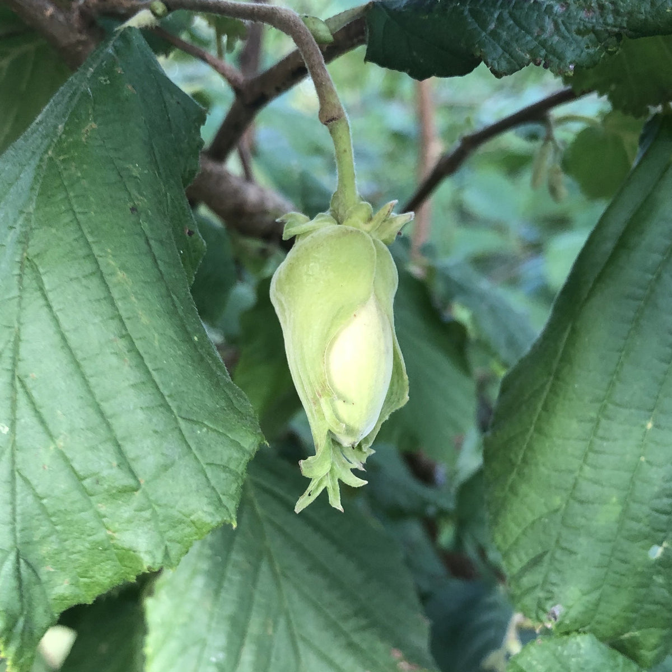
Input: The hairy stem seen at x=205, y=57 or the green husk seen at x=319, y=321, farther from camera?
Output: hairy stem
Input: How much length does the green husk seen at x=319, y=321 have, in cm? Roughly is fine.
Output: 4
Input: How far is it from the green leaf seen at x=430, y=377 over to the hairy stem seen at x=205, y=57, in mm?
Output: 93
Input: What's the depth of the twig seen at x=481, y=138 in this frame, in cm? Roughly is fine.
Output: 20
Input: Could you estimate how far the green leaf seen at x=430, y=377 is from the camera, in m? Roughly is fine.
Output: 0.22
